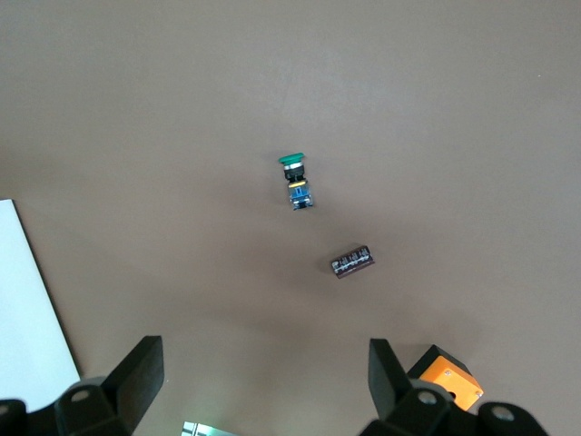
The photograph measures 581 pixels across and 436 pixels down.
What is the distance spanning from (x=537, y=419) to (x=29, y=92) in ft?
3.254

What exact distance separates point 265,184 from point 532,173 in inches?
15.61

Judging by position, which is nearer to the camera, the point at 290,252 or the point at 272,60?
the point at 272,60

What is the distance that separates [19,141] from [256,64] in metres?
0.397

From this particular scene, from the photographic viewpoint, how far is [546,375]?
1.919 ft

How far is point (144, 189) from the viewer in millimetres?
557

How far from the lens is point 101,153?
0.548 meters

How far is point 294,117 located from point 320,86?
0.057 m

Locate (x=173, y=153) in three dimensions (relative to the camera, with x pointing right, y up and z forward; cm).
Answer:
(-18.3, 10.1, 54.1)

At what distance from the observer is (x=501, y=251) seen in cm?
54.2

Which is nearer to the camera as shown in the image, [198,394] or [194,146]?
[194,146]

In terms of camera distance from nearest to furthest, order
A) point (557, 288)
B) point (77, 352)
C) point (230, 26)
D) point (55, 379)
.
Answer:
1. point (230, 26)
2. point (557, 288)
3. point (55, 379)
4. point (77, 352)

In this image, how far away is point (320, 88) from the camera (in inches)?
19.89

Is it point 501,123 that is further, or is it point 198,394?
point 198,394

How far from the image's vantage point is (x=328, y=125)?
0.517 m

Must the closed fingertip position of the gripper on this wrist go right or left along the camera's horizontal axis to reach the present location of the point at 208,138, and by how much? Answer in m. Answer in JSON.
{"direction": "left", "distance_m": 0.117}

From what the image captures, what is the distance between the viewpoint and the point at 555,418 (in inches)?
23.67

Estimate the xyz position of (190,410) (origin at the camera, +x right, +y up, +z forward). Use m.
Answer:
(-0.191, -0.355, 0.649)

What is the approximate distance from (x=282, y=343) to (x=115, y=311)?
298 mm

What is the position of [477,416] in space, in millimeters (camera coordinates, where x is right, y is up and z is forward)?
(54, -57, 101)

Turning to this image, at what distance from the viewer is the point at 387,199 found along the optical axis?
0.535m

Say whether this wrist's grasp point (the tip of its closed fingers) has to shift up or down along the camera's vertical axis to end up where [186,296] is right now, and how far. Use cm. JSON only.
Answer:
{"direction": "down", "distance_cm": 7.1}

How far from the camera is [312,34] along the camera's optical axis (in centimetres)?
49.0

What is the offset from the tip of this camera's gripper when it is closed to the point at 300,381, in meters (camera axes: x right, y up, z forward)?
(0.024, -0.228, 0.455)

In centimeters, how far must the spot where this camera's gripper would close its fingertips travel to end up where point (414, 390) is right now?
7.4

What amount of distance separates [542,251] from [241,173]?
0.481 m

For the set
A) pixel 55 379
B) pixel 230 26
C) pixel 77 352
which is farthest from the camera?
pixel 77 352
